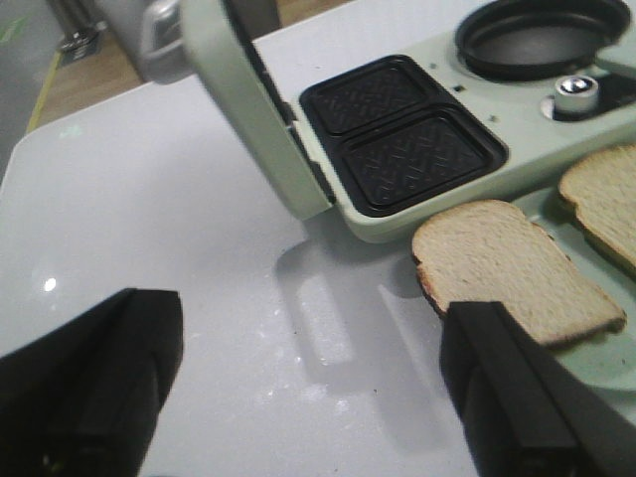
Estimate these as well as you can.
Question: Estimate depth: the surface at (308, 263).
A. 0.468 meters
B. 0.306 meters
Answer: A. 0.468 meters

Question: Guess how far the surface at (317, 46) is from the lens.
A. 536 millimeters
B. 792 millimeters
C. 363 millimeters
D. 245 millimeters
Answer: B. 792 millimeters

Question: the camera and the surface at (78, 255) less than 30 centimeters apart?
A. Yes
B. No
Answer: B. No

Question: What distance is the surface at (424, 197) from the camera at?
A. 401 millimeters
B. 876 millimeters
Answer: A. 401 millimeters

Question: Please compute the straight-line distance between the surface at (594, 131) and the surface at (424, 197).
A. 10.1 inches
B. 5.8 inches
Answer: B. 5.8 inches

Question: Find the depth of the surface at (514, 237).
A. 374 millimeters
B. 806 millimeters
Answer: A. 374 millimeters

